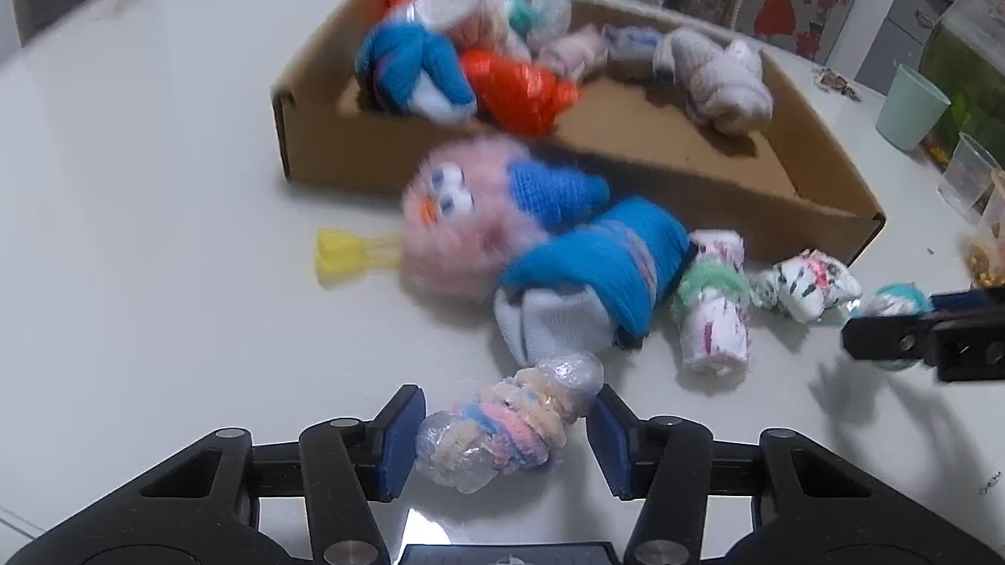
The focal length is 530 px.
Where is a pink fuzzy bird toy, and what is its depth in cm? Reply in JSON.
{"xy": [481, 203], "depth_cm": 18.8}
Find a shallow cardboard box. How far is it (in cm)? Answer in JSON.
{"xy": [650, 142], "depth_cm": 31.4}
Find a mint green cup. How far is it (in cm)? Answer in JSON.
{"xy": [916, 104], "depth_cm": 41.3}
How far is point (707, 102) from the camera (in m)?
0.321
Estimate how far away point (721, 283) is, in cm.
20.7
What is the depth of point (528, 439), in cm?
12.9
